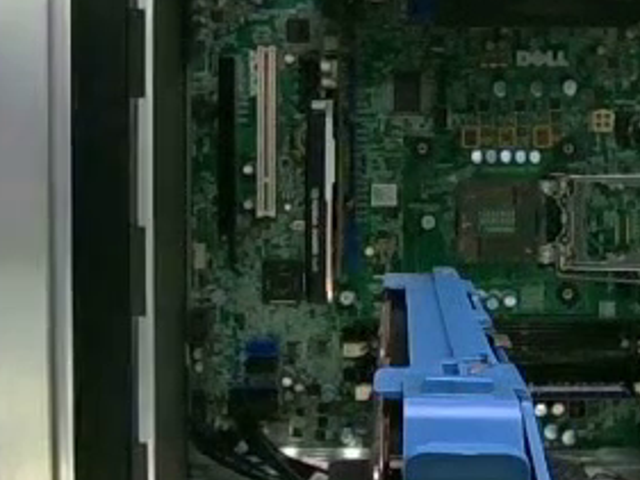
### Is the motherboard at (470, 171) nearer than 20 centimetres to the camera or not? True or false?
false

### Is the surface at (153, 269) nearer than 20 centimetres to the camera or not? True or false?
false

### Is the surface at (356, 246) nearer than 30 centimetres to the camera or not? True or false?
false

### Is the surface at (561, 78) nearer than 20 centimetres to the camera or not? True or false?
false

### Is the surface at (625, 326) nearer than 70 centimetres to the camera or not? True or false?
true

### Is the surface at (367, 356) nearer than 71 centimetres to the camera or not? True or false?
true

